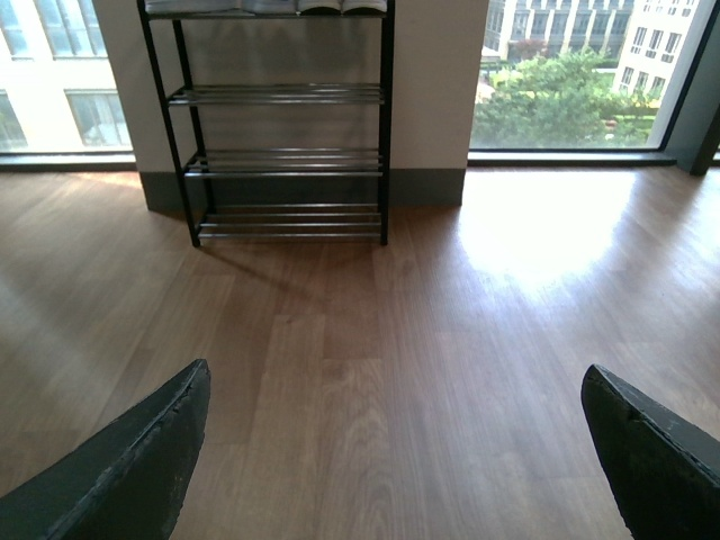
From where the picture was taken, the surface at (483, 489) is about 609 mm away.
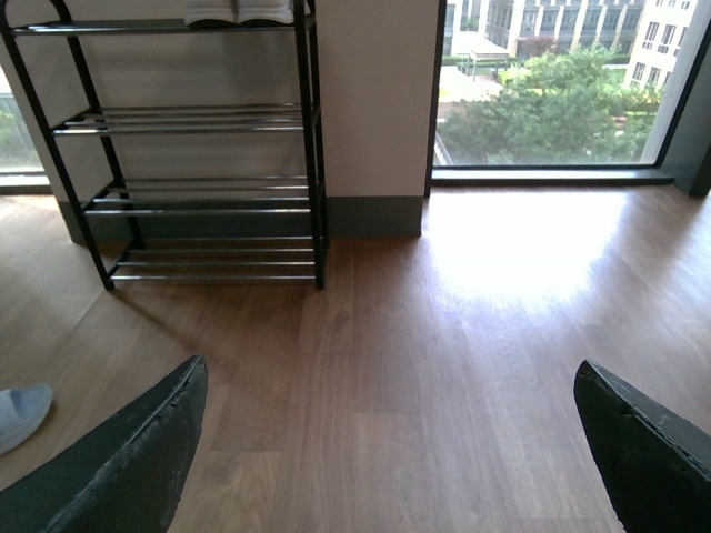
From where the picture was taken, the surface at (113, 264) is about 1110 mm away.
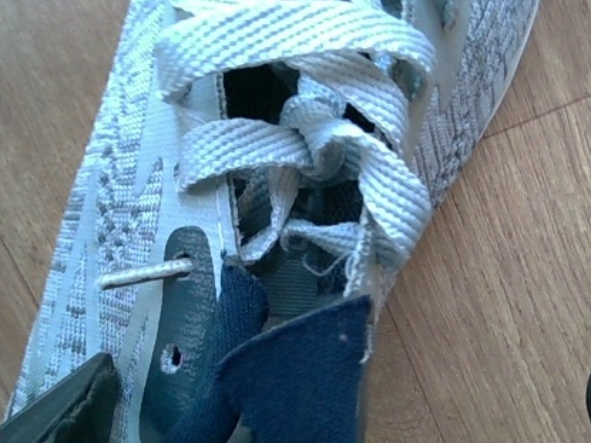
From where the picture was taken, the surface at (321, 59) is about 82 mm away.
